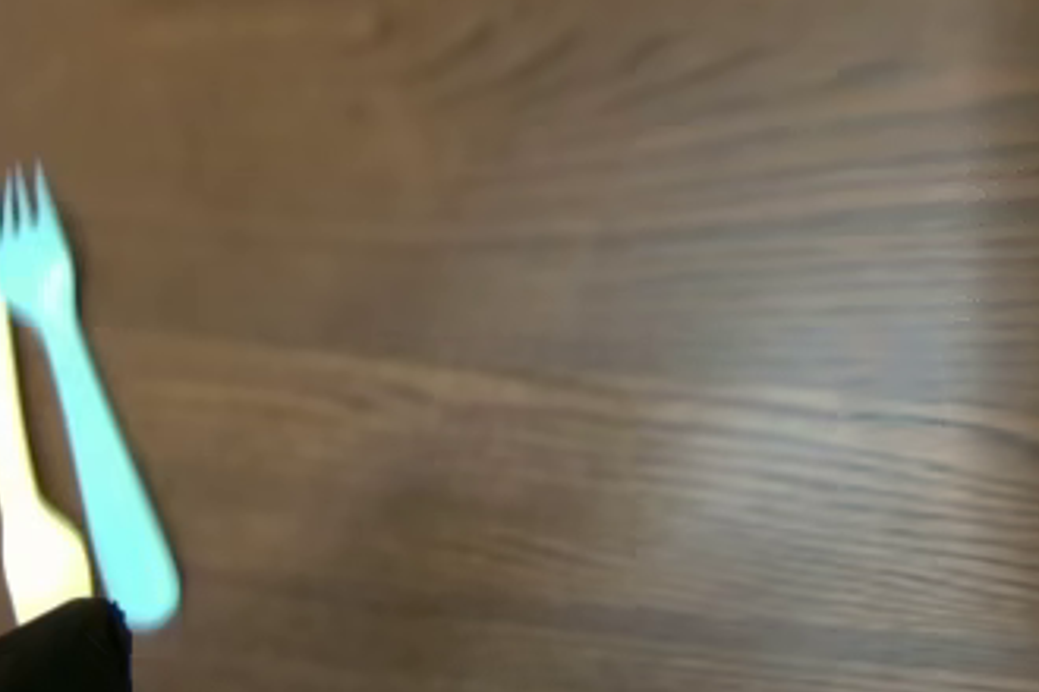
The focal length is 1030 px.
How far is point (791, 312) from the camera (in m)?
0.338
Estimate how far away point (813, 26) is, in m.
0.357
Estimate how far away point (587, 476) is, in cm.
32.9
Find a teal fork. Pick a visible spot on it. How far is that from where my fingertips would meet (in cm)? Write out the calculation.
Where the fingertips would meet: at (629, 655), depth ≈ 9.5 cm
Teal fork: at (29, 246), depth ≈ 33.2 cm
Ahead = object depth - fingertip depth = 33.2 - 9.5 = 23.7 cm
Right of the fingertips ≈ -19.9 cm
Down from the fingertips ≈ -4.9 cm
Total distance = √(ahead² + right² + down²) = √(23.7² + (-19.9)² + (-4.9)²) = 31.3 cm
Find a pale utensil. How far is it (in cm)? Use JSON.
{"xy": [45, 558], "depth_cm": 31.8}
